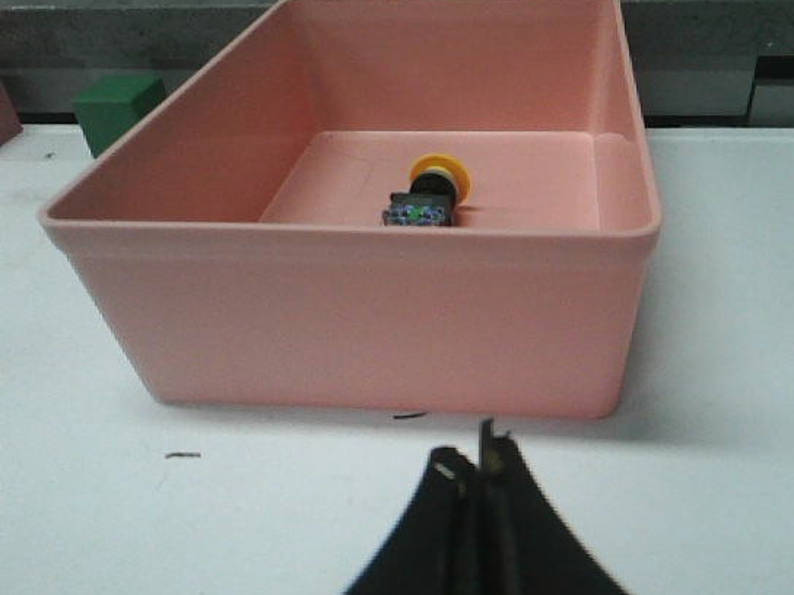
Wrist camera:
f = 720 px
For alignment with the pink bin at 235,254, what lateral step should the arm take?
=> Left by 3.6 inches
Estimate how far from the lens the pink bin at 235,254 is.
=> 10.8 inches
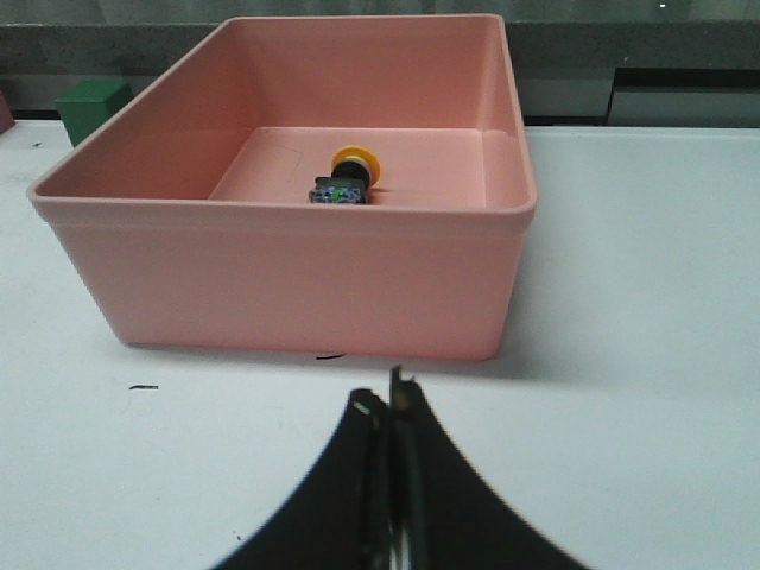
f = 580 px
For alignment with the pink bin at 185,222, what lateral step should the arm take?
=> Left by 3.7 inches
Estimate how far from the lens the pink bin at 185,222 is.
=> 10.7 inches
